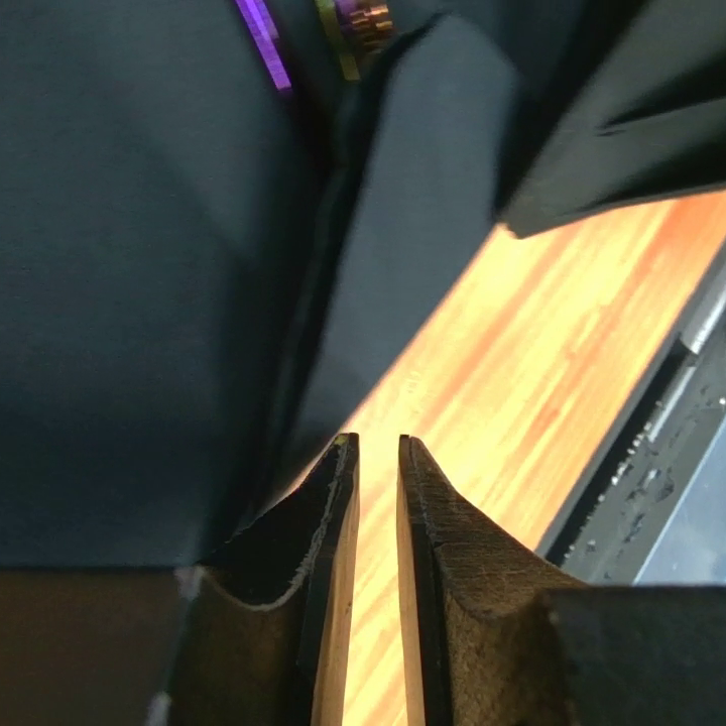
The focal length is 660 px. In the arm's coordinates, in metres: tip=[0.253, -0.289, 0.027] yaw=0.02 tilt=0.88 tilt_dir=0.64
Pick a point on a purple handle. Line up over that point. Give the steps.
Purple handle: pixel (260, 38)
Spot straight below the gripper: (326, 424)
Offset right in the image ≈ -0.015 m
Offset up in the image ≈ 0.084 m
Image right, in the arm's axes = (cos(yaw), sin(yaw)) = (cos(0.02), sin(0.02)) = (1.000, 0.020)
Image up, in the arm's axes = (-sin(yaw), cos(yaw)) = (-0.020, 1.000)
Move = offset right · image right + offset up · image up = -0.015 · (1.000, 0.020) + 0.084 · (-0.020, 1.000) = (-0.017, 0.084) m
New position = tip + move = (0.253, -0.289) + (-0.017, 0.084) = (0.236, -0.205) m
Distance to move = √((-0.017)² + 0.084²) = 0.086 m
Already lined up (within 0.02 m)? 0.086 ≥ 0.02, so no
